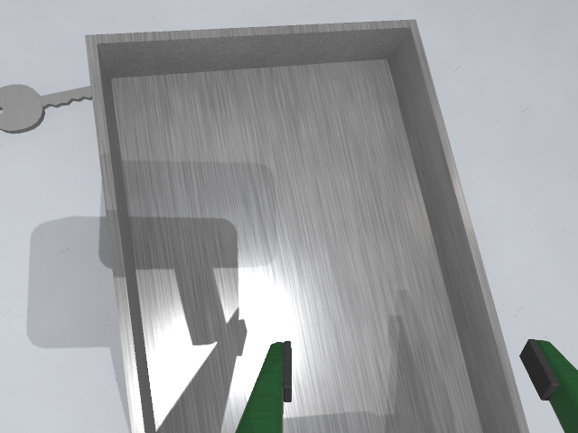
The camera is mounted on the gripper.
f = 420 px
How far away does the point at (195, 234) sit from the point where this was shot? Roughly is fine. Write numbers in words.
twenty-one centimetres
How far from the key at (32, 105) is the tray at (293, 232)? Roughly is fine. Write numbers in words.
fourteen centimetres
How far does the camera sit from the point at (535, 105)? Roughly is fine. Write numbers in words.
twenty-seven centimetres
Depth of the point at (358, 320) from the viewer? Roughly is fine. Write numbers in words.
twenty-two centimetres
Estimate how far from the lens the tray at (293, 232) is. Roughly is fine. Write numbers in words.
twenty-two centimetres
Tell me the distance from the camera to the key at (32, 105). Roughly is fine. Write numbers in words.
twenty-one centimetres
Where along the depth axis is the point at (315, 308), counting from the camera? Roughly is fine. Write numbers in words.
twenty-two centimetres
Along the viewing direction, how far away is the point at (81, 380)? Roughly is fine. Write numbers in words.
nineteen centimetres
